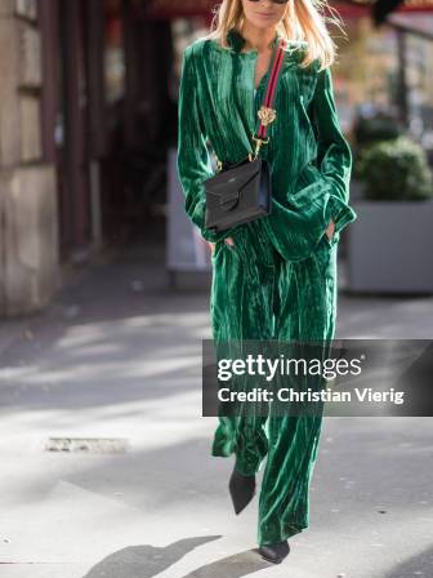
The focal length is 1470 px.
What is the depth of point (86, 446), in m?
6.16
